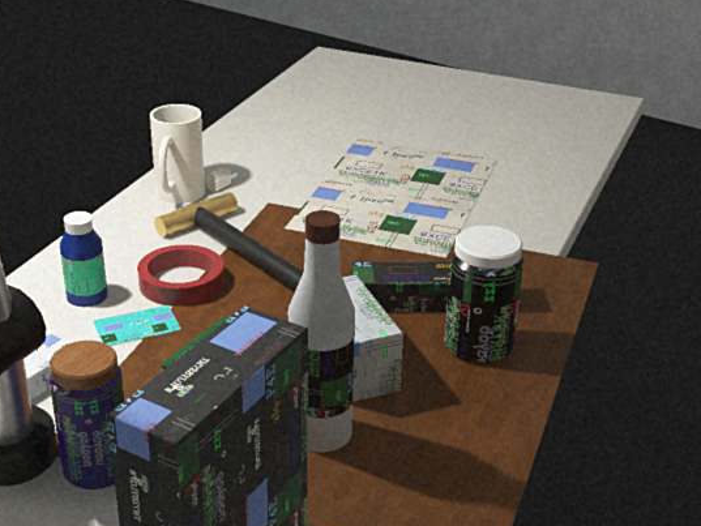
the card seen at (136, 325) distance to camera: 120 centimeters
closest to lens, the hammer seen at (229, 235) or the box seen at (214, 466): the box
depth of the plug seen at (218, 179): 148 centimeters
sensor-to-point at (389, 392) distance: 111 centimeters
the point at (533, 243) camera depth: 138 centimeters
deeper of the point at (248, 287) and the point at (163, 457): the point at (248, 287)
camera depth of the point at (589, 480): 209 centimeters
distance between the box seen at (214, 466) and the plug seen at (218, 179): 76 centimeters
